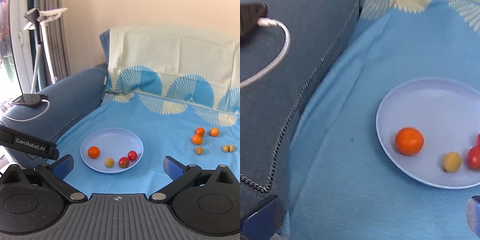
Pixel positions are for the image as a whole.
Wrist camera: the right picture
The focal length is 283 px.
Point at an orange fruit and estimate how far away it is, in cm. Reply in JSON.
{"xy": [408, 141], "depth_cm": 36.2}
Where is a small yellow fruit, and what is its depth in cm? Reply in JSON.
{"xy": [451, 161], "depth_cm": 35.3}
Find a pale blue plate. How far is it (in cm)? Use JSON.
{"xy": [423, 100], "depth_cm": 43.0}
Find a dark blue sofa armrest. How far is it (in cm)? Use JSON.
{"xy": [241, 88], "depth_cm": 26.6}
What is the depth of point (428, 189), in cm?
34.9
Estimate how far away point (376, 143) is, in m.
0.390
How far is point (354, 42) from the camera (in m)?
0.495
